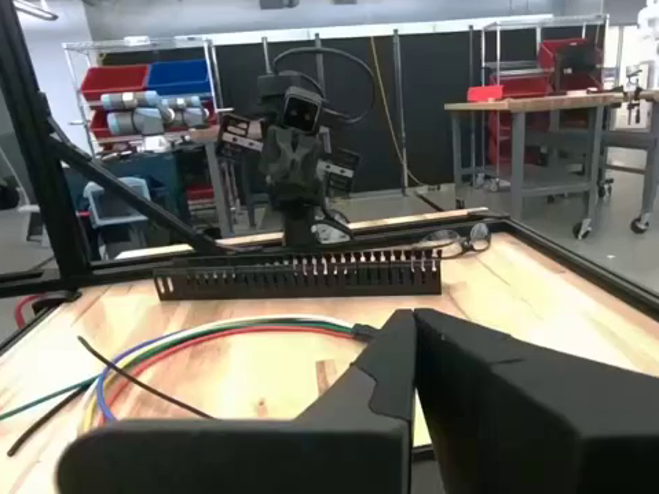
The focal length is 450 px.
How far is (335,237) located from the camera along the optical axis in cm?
78.6

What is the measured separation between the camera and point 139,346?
0.516 metres

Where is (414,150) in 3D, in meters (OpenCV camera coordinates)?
(0.935, -1.046, 4.792)

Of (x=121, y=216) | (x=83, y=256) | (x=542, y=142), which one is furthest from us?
(x=542, y=142)

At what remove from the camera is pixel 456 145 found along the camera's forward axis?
13.728 feet

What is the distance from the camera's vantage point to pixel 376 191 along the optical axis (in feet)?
16.100

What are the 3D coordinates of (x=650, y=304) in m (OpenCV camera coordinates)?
(0.349, 0.063, 0.453)

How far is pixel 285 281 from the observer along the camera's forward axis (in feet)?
2.024

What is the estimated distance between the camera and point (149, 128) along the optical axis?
2492 millimetres

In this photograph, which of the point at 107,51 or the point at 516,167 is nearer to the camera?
the point at 516,167

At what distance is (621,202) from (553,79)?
1.315 m

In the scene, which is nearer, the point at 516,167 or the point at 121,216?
the point at 121,216

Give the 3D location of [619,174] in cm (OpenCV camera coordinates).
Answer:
(318.2, -80.0, 460.1)

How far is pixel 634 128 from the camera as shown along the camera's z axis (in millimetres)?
2987

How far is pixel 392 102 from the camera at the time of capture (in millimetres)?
4669

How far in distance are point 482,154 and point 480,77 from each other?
2.718 ft

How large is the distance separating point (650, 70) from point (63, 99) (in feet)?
16.932

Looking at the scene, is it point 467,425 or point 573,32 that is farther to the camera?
point 573,32

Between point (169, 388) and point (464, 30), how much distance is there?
4.922 metres

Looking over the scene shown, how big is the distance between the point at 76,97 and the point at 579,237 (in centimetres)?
486.4

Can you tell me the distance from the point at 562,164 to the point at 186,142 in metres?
2.942

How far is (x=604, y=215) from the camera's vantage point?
345.5cm

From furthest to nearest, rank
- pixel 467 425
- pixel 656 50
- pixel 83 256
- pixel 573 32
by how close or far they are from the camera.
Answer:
pixel 573 32 → pixel 656 50 → pixel 83 256 → pixel 467 425
